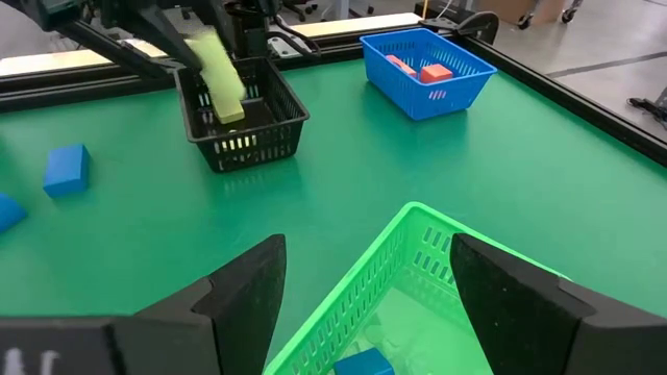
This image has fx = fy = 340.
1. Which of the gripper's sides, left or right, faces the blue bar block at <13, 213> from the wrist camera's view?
left
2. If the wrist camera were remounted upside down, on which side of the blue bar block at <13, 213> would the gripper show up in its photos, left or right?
left
